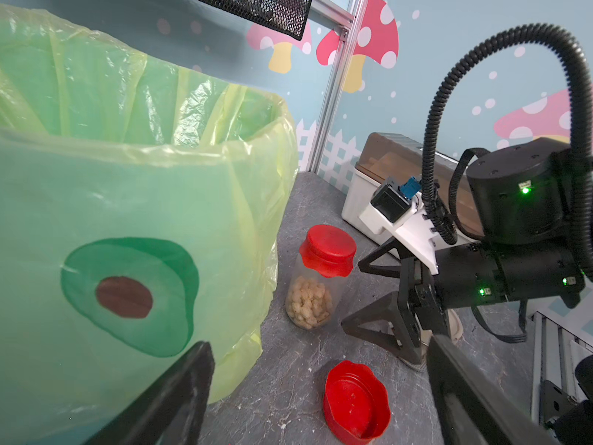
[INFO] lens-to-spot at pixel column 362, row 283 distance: 46.2 centimeters
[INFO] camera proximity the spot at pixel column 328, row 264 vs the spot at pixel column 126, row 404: The spot at pixel column 126, row 404
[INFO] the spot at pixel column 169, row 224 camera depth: 9.3 centimeters
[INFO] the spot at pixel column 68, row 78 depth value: 21.6 centimeters
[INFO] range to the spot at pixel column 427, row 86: 60.4 centimeters
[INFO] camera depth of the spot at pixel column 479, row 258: 21.6 centimeters
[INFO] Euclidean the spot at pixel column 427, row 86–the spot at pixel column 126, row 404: 75.6 centimeters
